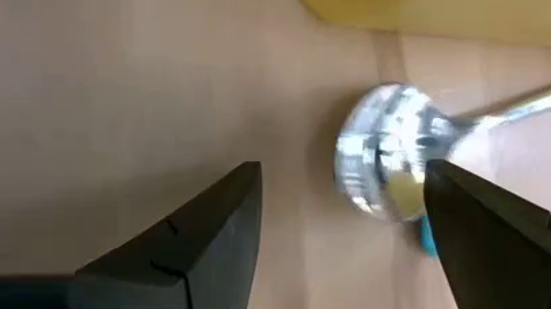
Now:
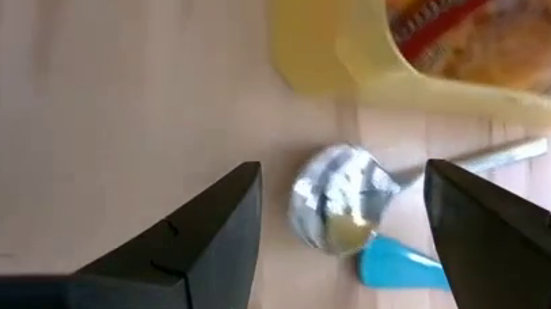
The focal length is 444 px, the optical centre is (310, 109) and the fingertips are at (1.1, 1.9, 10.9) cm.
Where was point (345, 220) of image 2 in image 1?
[404, 176]
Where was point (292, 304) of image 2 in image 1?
[347, 282]
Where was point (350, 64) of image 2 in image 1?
out of view
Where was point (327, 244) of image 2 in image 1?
[386, 207]
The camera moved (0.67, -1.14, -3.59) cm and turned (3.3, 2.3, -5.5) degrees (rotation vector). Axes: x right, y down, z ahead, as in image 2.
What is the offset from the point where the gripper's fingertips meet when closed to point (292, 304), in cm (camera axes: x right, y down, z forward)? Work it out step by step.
Match in image 1: (347, 282)
Lens distortion: small
Corrected for the turn = (347, 282) rotated by (-3.3, -2.3, 5.5) degrees = (311, 314)
Parallax in x = 311 - 292 = 19 px
Pixels from centre = 311 - 310 = 1 px
Depth = (focal length * move right - pixels from centre * move ahead) / parallax = (444 * 0.67 - 1 * (-3.59)) / 19 = (297.48 - (-3.59)) / 19 = 301.07 / 19 = 15.8 cm
Right of the camera = (x - centre x) * depth / focal length = (292 - 310) * 15.8 / 444 = -0.6 cm
Down from the camera = (y - centre y) * depth / focal length = (304 - 109) * 15.8 / 444 = 6.9 cm
From the fingertips = (right, down, depth) - fingertips = (-0.6, 6.9, 15.8) - (1.1, 1.9, 10.9) = (-1.7, 5.0, 4.9) cm
Between the fingers? no
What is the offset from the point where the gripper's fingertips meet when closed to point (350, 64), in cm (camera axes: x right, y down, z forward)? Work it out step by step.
Match in image 1: out of view, so can't triangulate
Depth by eye ≈ 13.2 cm
Right of the camera = (x - centre x) * depth / focal length = (350 - 310) * 13.2 / 444 = 1.2 cm
Down from the camera = (y - centre y) * depth / focal length = (64 - 109) * 13.2 / 444 = -1.3 cm
From the fingertips = (right, down, depth) - fingertips = (1.2, -1.3, 13.2) - (1.1, 1.9, 10.9) = (0.1, -3.2, 2.3) cm
Between the fingers? no
